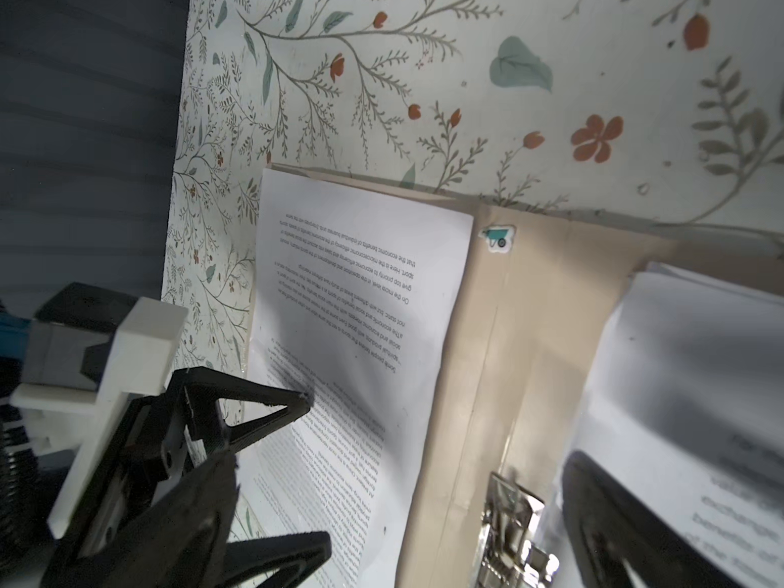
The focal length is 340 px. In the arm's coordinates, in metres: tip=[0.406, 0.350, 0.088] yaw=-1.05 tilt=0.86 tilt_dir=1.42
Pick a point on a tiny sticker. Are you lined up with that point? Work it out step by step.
Tiny sticker: pixel (496, 238)
Spot straight below the gripper: (507, 405)
Gap right in the image ≈ -0.005 m
Gap up in the image ≈ 0.067 m
Image right, in the arm's axes = (cos(yaw), sin(yaw)) = (cos(-1.05), sin(-1.05)) = (0.498, -0.867)
Image up, in the arm's axes = (-sin(yaw), cos(yaw)) = (0.867, 0.498)
Move = gap right × image right + gap up × image up = -0.005 × (0.498, -0.867) + 0.067 × (0.867, 0.498) = (0.056, 0.038) m
New position = tip + move = (0.406, 0.350) + (0.056, 0.038) = (0.462, 0.388) m
Length of the move = √(0.056² + 0.038²) = 0.068 m
Lined up (within 0.02 m)? 0.068 ≥ 0.02, so no
